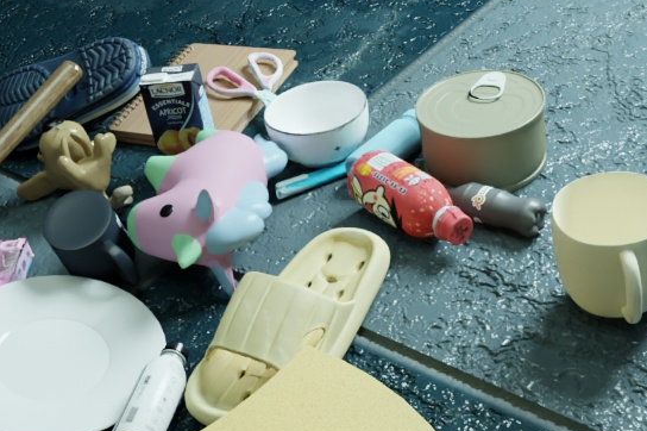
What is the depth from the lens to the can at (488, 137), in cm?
111.3
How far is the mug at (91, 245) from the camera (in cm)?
108.1
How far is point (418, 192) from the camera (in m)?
1.022
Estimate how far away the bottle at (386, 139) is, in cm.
116.2
